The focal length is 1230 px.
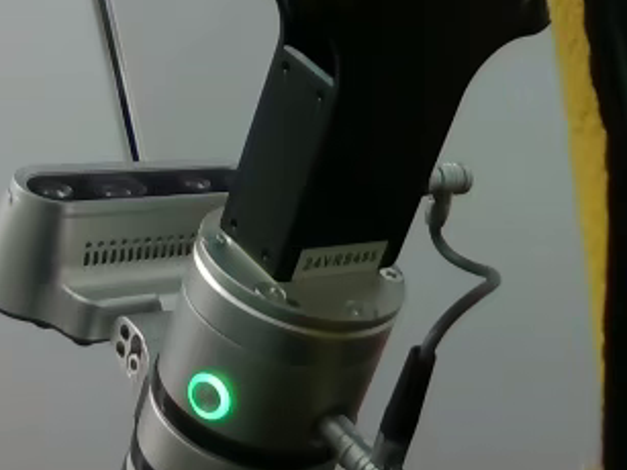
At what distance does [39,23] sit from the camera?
68.3 centimetres

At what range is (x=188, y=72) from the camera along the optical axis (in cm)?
68.7

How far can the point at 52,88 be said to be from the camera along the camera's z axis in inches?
26.69

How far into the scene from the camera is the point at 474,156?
2.308 ft

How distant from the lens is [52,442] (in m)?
0.646

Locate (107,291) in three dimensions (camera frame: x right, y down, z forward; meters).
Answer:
(-0.057, 0.015, 0.352)

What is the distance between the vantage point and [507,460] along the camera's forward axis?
0.673 metres

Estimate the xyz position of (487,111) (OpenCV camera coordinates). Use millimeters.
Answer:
(100, -72, 710)

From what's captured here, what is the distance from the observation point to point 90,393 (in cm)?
65.3

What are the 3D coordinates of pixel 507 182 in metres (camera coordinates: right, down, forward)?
(0.111, -0.030, 0.704)

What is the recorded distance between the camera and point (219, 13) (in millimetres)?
696

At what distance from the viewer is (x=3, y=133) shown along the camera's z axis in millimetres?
670
